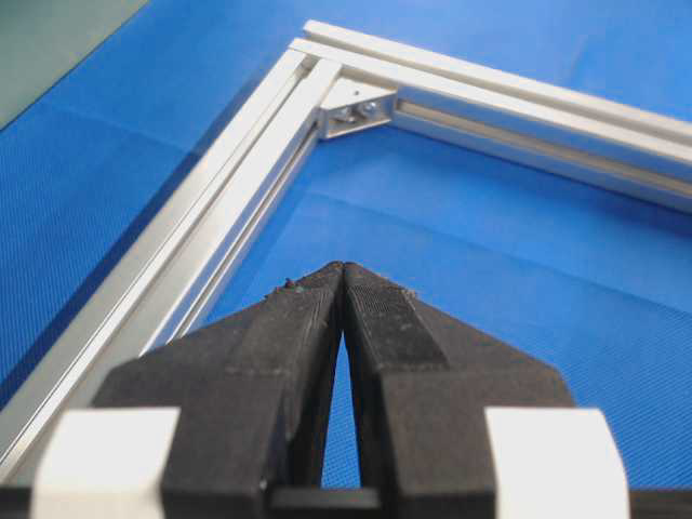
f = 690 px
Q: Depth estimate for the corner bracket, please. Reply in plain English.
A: The distance between the camera and the corner bracket comes out to 0.337 metres.
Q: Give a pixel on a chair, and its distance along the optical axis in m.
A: I can't answer that: there isn't a chair in the photo.
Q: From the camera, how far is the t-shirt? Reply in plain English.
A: I can't find the t-shirt in this picture.
